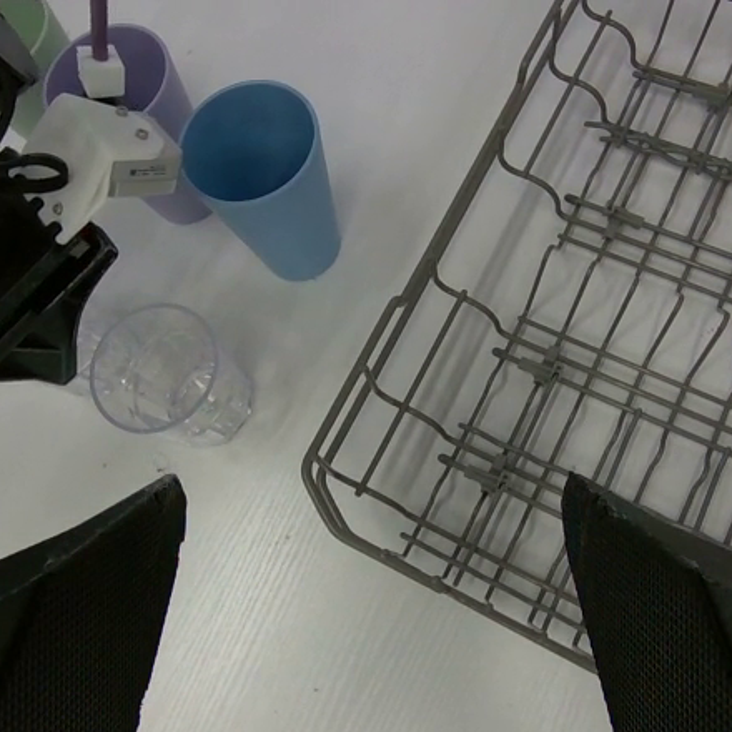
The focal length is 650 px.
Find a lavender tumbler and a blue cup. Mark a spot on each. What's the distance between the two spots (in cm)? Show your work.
Lavender tumbler: pixel (165, 92), depth: about 40.3 cm
Blue cup: pixel (253, 157), depth: about 43.9 cm
Offset across the image: about 5.6 cm
Depth offset = 43.9 - 40.3 = 3.6 cm
Total distance = sqrt(offset across the image^2 + depth offset^2) = sqrt(5.6^2 + 3.6^2) = 6.7 cm
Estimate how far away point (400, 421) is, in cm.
45.1
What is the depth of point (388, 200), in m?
0.501
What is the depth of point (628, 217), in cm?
45.8
